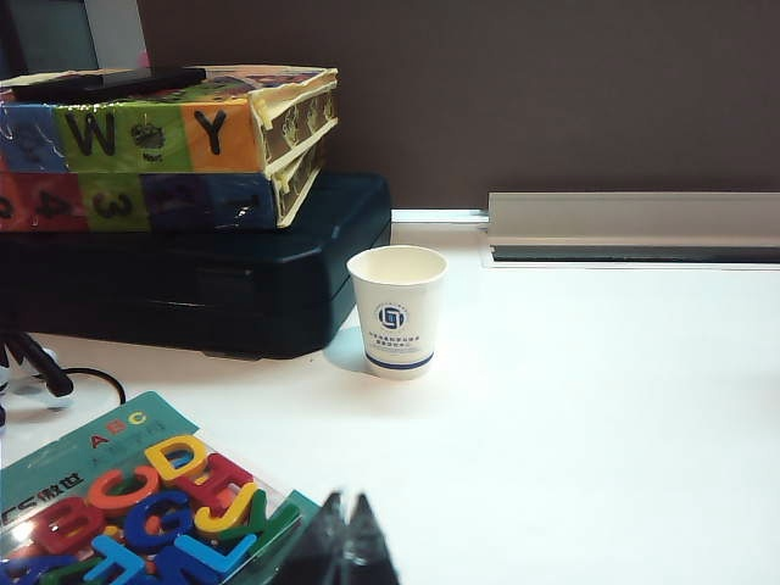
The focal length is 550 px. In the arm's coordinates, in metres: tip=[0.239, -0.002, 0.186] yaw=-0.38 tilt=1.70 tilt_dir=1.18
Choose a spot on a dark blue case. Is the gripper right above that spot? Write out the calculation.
Dark blue case: pixel (194, 280)
Going straight down, the gripper lands: below the image
Offset right in the image ≈ -0.157 m
Offset up in the image ≈ 0.330 m
Image right, in the arm's axes = (cos(yaw), sin(yaw)) = (cos(-0.38), sin(-0.38)) = (0.929, -0.371)
Image up, in the arm's axes = (-sin(yaw), cos(yaw)) = (0.371, 0.929)
Move = offset right × image right + offset up × image up = -0.157 × (0.929, -0.371) + 0.330 × (0.371, 0.929) = (-0.023, 0.365) m
Goal = tip + move = (0.239, -0.002) + (-0.023, 0.365) = (0.216, 0.363) m
Length of the move = √((-0.023)² + 0.365²) = 0.366 m
Lined up (within 0.02 m)? 0.366 ≥ 0.02, so no
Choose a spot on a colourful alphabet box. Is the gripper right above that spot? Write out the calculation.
Colourful alphabet box: pixel (172, 134)
Going straight down, the gripper lands: below the image
Offset right in the image ≈ -0.160 m
Offset up in the image ≈ 0.351 m
Image right, in the arm's axes = (cos(yaw), sin(yaw)) = (cos(-0.38), sin(-0.38)) = (0.929, -0.371)
Image up, in the arm's axes = (-sin(yaw), cos(yaw)) = (0.371, 0.929)
Move = offset right × image right + offset up × image up = -0.160 × (0.929, -0.371) + 0.351 × (0.371, 0.929) = (-0.018, 0.385) m
Goal = tip + move = (0.239, -0.002) + (-0.018, 0.385) = (0.221, 0.383) m
Length of the move = √((-0.018)² + 0.385²) = 0.385 m
Lined up (within 0.02 m)? 0.385 ≥ 0.02, so no
